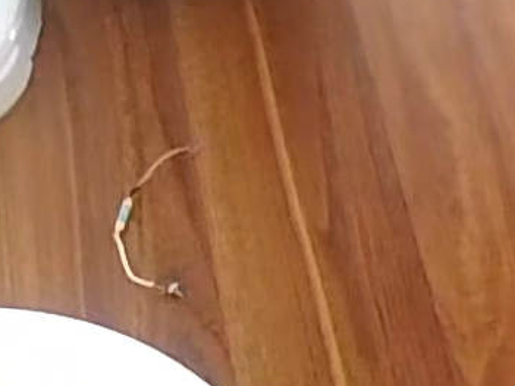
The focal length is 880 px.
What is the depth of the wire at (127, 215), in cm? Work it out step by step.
Edge pixels: (180, 146), (167, 295)
Actual span ≈ 7.7 cm
Span in pixels = sqrt((180 - 167)^2 + (295 - 146)^2) = 150 px
Depth = focal length * actual span / span in pixels = 880 * 7.7 / 150 = 45.2 cm
